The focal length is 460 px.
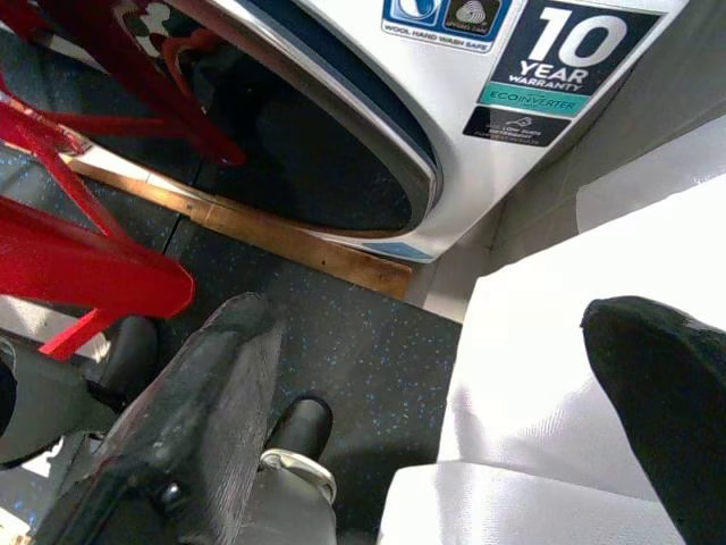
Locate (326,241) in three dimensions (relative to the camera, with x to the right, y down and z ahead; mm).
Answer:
(-61, -43, 743)

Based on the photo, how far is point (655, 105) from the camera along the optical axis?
0.393 m

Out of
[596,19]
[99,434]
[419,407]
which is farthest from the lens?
[419,407]

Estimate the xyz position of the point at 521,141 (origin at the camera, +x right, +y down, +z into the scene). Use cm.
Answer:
(9.2, -7.4, 26.8)

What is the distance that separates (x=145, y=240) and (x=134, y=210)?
0.053 metres

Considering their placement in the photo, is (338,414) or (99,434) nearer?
(99,434)

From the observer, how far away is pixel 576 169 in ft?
1.791

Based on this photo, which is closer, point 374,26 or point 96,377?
point 374,26

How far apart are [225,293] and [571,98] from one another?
558mm

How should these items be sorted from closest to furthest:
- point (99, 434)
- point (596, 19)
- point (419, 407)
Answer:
1. point (596, 19)
2. point (99, 434)
3. point (419, 407)

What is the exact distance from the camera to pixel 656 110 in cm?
39.0

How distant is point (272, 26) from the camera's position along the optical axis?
0.631 feet

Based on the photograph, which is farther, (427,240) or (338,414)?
(338,414)

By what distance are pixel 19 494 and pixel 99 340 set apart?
23.1 cm

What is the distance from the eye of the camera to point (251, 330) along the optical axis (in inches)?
2.99

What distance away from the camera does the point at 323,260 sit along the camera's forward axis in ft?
2.419

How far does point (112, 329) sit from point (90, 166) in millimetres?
317

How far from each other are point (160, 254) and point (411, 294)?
403mm

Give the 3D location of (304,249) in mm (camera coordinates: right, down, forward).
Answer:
(-95, -30, 736)

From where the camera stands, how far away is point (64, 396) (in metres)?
0.427

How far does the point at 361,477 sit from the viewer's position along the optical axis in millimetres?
630

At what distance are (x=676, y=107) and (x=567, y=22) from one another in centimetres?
24.5

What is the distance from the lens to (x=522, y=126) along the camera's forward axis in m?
0.251
